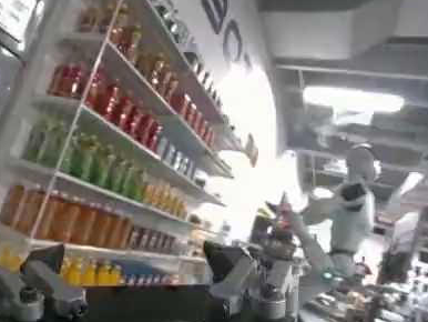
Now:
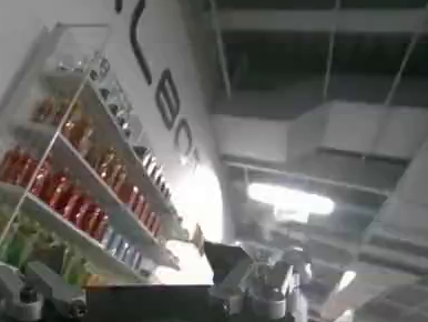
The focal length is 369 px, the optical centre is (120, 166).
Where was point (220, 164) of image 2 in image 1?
[272, 68]
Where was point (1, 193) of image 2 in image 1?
[56, 108]
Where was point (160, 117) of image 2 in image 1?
[207, 19]
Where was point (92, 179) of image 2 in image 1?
[144, 88]
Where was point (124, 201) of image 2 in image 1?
[177, 110]
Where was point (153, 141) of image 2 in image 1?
[201, 46]
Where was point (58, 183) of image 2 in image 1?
[111, 94]
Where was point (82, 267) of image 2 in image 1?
[140, 177]
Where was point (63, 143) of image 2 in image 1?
[113, 51]
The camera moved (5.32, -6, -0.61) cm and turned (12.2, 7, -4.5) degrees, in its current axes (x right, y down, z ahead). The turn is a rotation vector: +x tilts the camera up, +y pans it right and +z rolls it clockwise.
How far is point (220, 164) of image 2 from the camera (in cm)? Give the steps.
Match in image 1: (272, 68)
Lens distortion: small
With the camera's turn undone = (272, 68) rotated by (-12.2, -7, 4.5) degrees = (222, 161)
Parallax in y = 161 - 164 = -3 px, too small to triangulate
Depth by eye ≈ 599.8 cm
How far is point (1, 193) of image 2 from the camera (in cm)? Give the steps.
Match in image 1: (56, 108)
Lens distortion: small
With the camera's turn undone = (56, 108) rotated by (-12.2, -7, 4.5) degrees = (11, 180)
Parallax in y = 180 - 193 = -13 px
Pixels from centre = 180 - 166 = 14 px
Depth = (focal length * move down - pixels from centre * move ahead) / parallax = (369 * (-6) - 14 * (-0.61)) / (-13) = (-2214 - (-8.54)) / (-13) = -2205.46 / (-13) = 169.7 cm
